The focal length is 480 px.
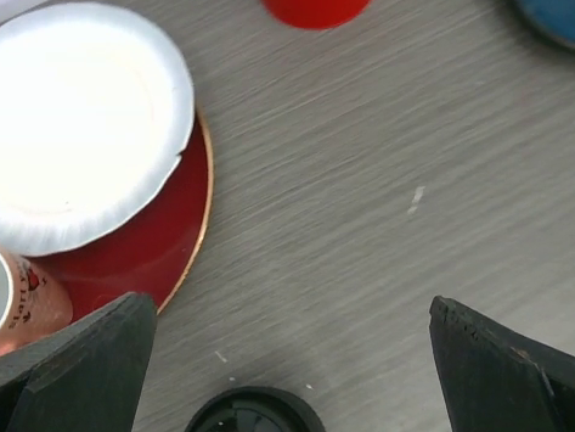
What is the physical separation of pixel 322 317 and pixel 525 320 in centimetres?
14.4

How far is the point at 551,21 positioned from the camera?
1.205ft

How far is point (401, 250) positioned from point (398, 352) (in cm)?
7.4

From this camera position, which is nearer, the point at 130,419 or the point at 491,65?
the point at 130,419

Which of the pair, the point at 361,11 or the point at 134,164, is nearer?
the point at 134,164

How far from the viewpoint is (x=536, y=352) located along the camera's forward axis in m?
0.092

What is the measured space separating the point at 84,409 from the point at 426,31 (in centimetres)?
39.8

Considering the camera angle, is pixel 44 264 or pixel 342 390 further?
pixel 44 264

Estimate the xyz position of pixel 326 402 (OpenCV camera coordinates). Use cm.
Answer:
(2.7, 13.0, 32.5)

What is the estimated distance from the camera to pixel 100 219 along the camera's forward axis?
33.3 cm

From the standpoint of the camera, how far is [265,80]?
0.408 meters

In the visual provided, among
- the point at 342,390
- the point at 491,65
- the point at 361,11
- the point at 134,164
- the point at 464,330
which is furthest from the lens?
the point at 361,11

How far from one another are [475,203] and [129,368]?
29.8 cm

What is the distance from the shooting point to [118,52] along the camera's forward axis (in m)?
0.389

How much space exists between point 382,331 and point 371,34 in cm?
24.8

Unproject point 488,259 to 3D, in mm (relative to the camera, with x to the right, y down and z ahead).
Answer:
(147, 32, 343)

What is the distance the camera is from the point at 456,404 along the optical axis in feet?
0.401

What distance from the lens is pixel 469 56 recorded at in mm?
396

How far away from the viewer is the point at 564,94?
0.377m

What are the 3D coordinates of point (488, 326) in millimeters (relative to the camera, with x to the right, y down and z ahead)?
(47, 26, 108)

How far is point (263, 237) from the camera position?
366mm

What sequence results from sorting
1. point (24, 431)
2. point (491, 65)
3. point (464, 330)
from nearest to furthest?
point (24, 431), point (464, 330), point (491, 65)

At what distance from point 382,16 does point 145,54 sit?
0.657 ft
